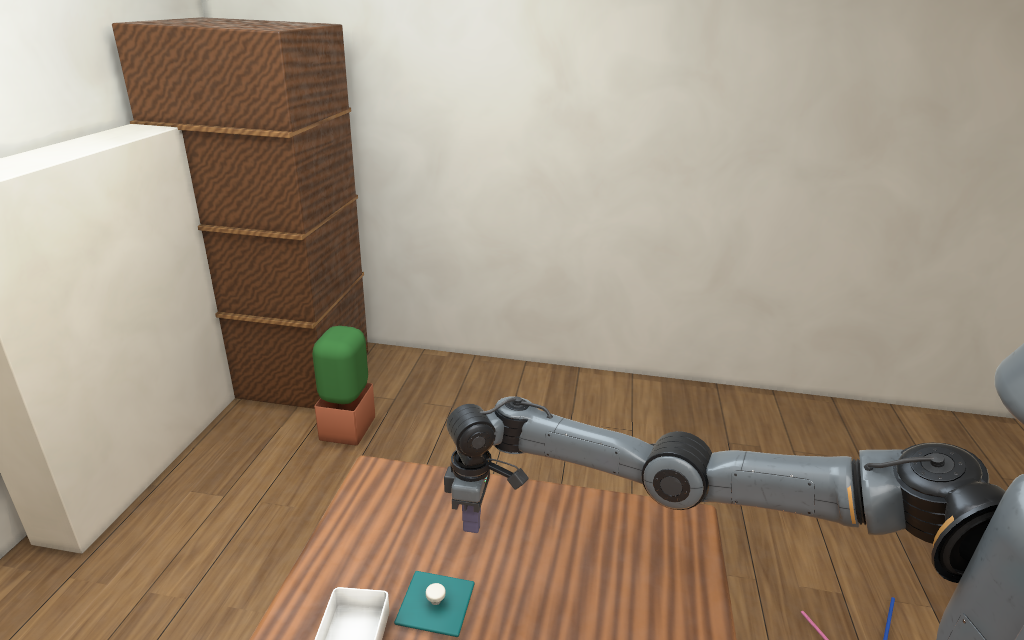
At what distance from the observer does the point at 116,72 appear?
2.427 m

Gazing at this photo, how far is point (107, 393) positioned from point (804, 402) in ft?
9.817

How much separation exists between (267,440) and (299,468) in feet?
0.836

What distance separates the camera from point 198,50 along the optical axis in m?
2.301

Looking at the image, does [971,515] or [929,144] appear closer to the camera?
[971,515]

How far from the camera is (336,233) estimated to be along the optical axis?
286.9 cm

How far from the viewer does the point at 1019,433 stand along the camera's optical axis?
9.817 ft

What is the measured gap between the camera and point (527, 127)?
112.89 inches

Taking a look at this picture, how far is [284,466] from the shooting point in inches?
103.03

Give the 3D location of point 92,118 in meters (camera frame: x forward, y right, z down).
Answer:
(2.340, -1.528, -0.734)

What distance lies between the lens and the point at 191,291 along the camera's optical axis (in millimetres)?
2615

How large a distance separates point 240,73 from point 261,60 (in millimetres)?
101

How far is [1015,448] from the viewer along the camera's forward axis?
2890 mm

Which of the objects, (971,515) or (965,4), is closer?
(971,515)

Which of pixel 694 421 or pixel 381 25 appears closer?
pixel 381 25

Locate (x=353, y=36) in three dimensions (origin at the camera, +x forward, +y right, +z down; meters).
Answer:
(2.817, -0.695, -1.243)

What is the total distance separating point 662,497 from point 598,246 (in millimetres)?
2189

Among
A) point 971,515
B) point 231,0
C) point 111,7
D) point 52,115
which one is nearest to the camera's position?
point 971,515

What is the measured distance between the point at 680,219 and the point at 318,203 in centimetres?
159.6

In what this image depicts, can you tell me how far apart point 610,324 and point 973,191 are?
5.352 ft

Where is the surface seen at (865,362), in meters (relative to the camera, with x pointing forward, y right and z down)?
(3.099, 1.705, 0.205)

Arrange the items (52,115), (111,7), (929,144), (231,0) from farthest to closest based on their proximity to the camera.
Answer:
1. (231,0)
2. (929,144)
3. (111,7)
4. (52,115)

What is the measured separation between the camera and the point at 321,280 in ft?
9.084
